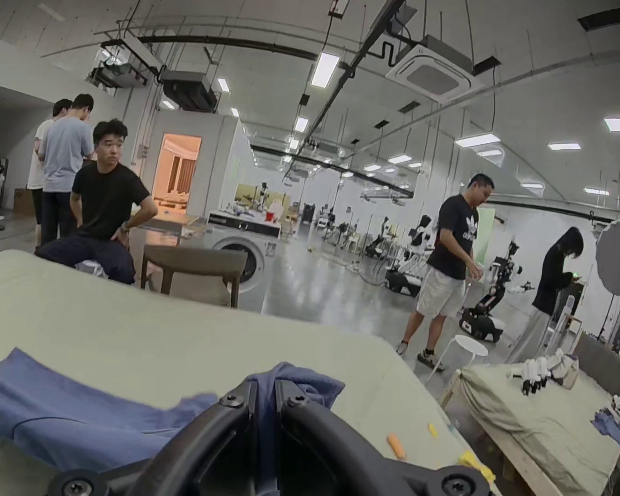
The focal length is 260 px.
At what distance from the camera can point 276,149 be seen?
7.839 metres

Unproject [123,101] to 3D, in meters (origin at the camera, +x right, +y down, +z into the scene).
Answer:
(-4.571, -3.964, 4.831)

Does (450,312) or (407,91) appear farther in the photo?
(407,91)

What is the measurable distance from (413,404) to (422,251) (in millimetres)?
4446

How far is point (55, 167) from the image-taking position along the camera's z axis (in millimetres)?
1321

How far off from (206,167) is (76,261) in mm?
5764

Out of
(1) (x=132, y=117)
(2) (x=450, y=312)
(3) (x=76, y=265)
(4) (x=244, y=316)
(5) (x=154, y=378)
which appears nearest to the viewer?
(5) (x=154, y=378)

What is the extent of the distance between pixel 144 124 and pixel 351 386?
23.972ft

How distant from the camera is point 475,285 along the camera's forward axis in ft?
14.610

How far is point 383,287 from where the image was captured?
4934mm

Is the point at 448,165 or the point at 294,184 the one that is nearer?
the point at 448,165

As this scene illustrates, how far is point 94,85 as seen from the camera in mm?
3855

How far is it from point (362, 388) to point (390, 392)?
0.104m

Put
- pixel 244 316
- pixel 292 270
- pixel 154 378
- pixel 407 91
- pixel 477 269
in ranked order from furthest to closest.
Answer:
pixel 407 91 → pixel 292 270 → pixel 477 269 → pixel 244 316 → pixel 154 378

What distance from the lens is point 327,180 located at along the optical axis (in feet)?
26.051

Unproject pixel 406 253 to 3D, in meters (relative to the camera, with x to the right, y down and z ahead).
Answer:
(1.925, 0.074, 4.992)

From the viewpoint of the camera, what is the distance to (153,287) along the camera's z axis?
49.35 inches

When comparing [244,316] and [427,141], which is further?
[427,141]

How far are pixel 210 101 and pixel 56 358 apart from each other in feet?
22.521

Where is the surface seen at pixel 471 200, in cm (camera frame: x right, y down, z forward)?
(135.2, -41.4, 190.4)

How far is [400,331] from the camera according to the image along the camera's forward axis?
9.493 feet

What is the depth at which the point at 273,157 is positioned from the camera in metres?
7.748

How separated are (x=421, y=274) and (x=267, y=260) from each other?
3.924m
